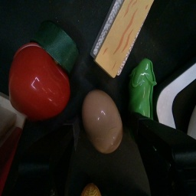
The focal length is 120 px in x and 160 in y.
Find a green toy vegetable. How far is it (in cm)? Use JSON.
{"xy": [143, 89], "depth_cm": 14.0}
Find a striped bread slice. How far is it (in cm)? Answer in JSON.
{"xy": [125, 27], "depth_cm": 12.7}
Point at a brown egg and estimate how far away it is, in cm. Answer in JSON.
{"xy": [102, 120], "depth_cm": 12.7}
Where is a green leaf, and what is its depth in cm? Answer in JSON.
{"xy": [58, 44], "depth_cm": 11.5}
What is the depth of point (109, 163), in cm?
18.4
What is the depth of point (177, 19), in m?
0.175
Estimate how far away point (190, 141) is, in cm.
7.4
